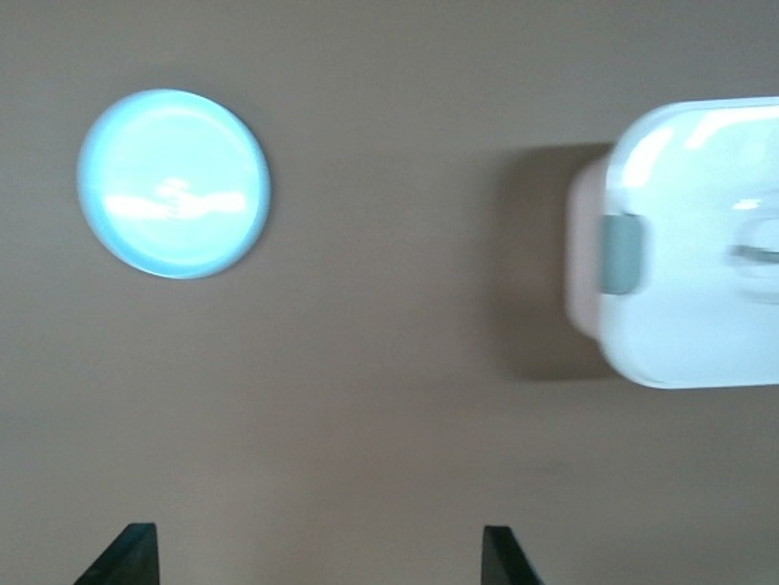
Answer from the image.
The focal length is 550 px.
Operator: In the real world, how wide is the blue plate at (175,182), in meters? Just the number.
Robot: 0.197
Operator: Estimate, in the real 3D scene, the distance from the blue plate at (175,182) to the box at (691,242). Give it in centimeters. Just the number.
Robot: 48.7
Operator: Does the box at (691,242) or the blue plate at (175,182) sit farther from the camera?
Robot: blue plate
